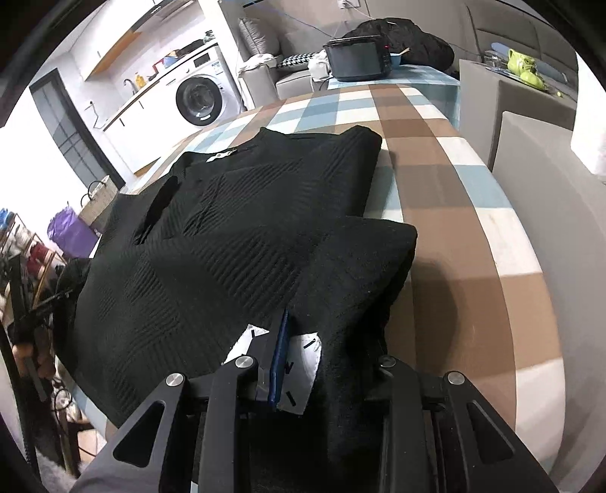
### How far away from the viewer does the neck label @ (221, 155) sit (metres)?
about 0.311 m

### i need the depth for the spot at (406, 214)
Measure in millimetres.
about 157 mm

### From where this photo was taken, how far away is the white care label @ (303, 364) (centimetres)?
about 10.0 cm

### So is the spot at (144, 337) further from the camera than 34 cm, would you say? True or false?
false

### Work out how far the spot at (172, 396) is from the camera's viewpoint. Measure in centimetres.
about 6.0 cm

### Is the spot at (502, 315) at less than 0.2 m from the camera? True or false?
true

